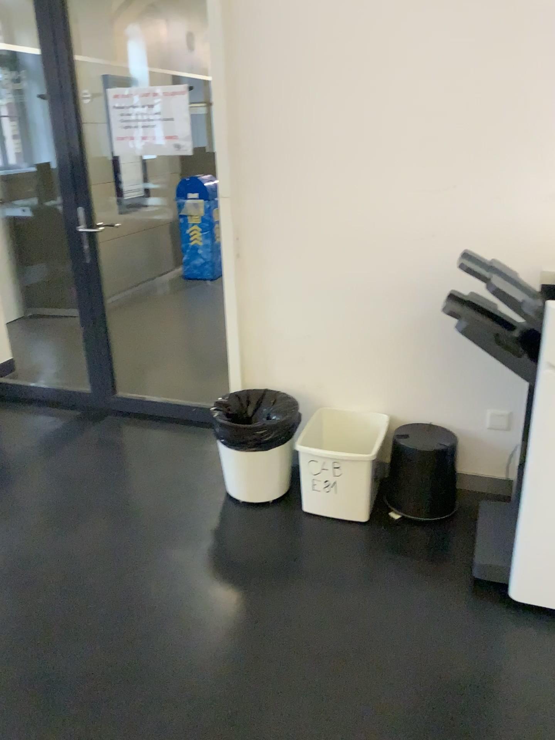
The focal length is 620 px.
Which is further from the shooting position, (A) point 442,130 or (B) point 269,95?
(B) point 269,95

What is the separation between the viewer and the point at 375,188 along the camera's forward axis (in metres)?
2.37

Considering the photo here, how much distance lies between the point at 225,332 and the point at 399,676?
5.22 feet

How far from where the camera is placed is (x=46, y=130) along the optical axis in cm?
308

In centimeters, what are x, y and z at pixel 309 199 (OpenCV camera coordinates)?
(13, -65, 246)

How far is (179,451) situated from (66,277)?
1.25 meters

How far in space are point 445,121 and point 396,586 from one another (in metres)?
1.65

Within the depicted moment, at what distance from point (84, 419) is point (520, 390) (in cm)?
230

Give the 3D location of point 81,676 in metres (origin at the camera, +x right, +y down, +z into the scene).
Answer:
(-0.57, 0.91, 1.79)

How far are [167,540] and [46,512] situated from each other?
0.59m

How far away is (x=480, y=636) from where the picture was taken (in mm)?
1888

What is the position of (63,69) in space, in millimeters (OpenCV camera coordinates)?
(-1017, -1399, 2943)

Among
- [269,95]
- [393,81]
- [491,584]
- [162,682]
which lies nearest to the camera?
[162,682]

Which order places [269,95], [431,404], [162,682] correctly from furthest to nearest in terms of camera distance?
1. [431,404]
2. [269,95]
3. [162,682]

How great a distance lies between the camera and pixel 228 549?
7.63ft

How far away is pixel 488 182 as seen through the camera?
2.23 m

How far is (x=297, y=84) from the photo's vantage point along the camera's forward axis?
7.64 ft

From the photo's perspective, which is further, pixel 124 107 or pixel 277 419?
pixel 124 107

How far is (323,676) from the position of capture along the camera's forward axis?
1.76m

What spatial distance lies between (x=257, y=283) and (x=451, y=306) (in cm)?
99

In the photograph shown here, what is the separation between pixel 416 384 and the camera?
8.50ft

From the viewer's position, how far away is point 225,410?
105 inches

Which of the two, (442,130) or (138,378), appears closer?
(442,130)
